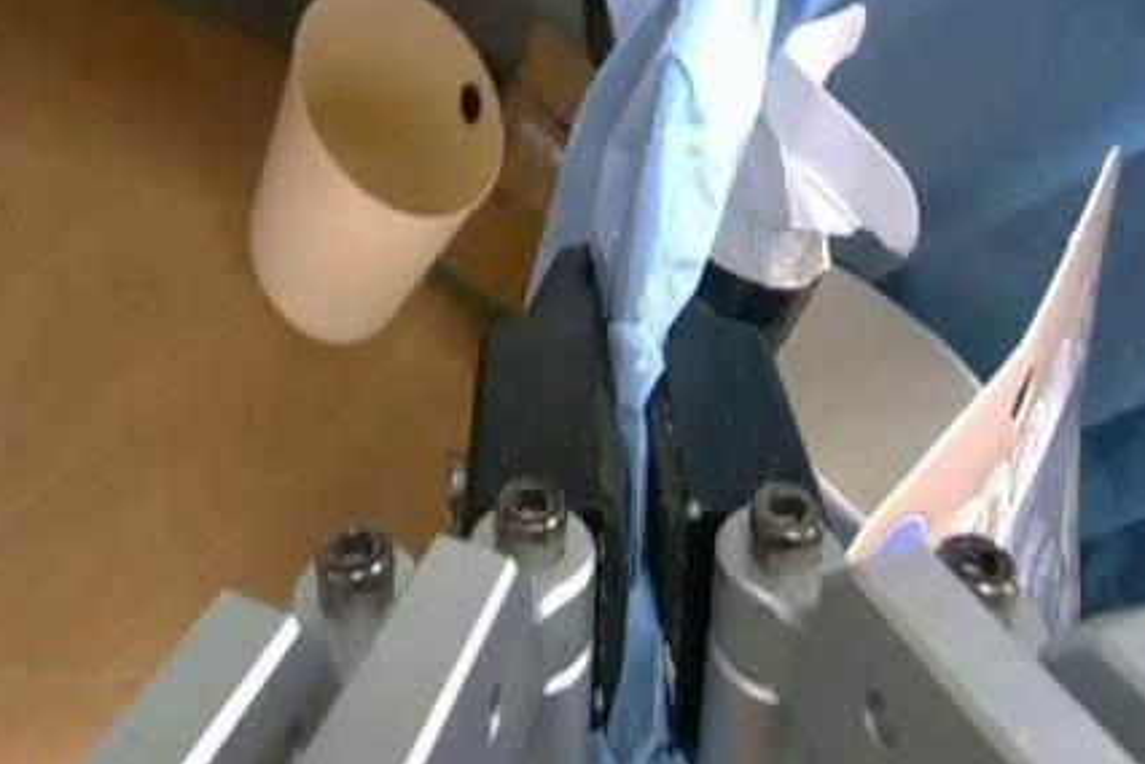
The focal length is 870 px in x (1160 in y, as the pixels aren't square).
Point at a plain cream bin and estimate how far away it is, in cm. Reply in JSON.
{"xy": [385, 146], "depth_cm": 102.6}
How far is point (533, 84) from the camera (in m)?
1.050
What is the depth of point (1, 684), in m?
0.723
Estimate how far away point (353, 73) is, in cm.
96.1
